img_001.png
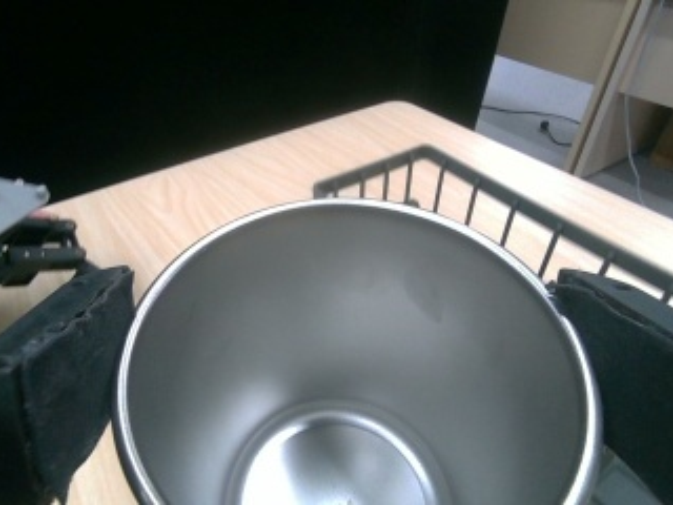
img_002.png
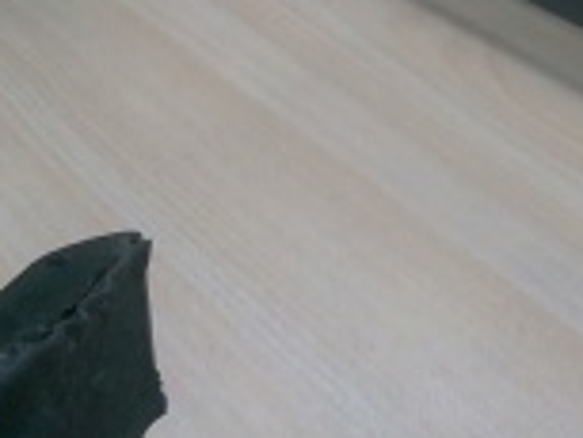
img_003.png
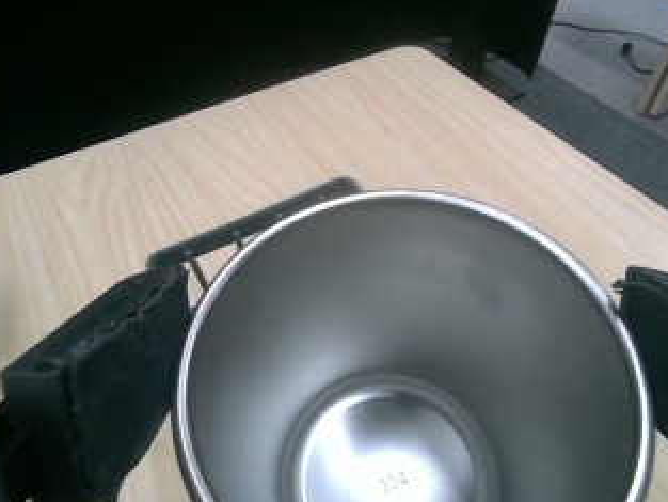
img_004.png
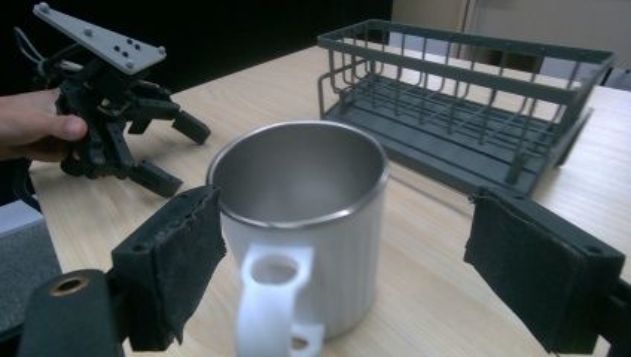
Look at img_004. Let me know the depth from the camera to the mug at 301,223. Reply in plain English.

Maybe 12.4 cm.

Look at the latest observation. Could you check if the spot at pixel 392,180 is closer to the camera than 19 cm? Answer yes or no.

No

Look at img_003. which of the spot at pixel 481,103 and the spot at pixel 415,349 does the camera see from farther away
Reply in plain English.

Farther: the spot at pixel 481,103

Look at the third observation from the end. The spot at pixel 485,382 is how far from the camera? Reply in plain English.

Approximately 17.0 cm.

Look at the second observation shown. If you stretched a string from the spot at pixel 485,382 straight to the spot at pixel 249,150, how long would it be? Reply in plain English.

Best guess: 9.6 cm.

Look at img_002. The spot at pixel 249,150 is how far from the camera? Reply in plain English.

Roughly 23.1 cm from the viewpoint.

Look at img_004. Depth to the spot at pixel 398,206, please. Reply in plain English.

27.5 cm, roughly.

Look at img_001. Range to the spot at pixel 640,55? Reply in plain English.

It's 144.2 cm away.

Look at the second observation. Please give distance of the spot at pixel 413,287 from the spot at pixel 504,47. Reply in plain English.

Somewhere around 9.5 cm.

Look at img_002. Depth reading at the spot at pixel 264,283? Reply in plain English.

Somewhere near 19.8 cm.

